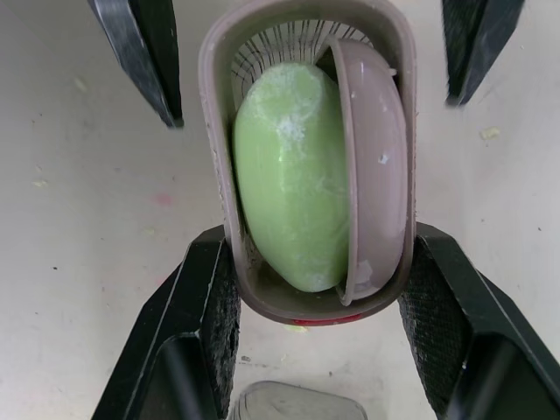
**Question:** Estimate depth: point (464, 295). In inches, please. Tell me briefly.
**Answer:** Its depth is about 2.4 in.

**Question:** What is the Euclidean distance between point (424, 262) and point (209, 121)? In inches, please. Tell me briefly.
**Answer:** Roughly 2.1 in in a straight line.

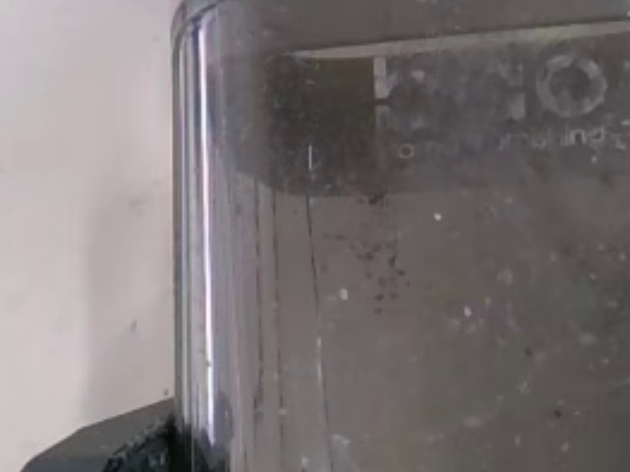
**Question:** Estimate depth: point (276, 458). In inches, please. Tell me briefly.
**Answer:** Its depth is about 3.4 in.

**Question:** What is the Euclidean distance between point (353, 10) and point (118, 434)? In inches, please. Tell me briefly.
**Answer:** Roughly 1.8 in in a straight line.

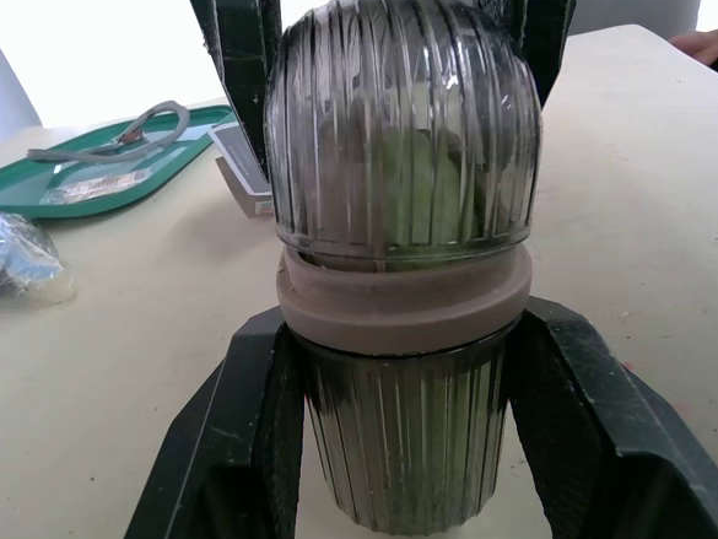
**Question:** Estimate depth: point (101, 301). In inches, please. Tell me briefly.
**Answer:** Its depth is about 10.3 in.

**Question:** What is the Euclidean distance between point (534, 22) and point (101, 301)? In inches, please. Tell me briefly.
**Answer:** Roughly 10.2 in in a straight line.

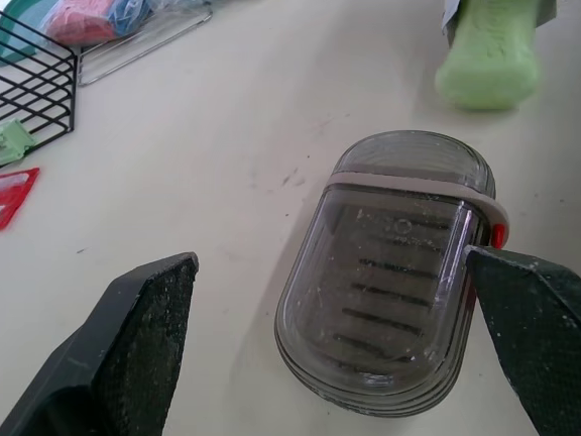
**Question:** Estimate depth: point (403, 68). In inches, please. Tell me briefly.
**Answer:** Its depth is about 10.0 in.

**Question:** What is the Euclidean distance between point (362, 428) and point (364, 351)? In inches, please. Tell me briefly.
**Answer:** Roughly 1.8 in in a straight line.

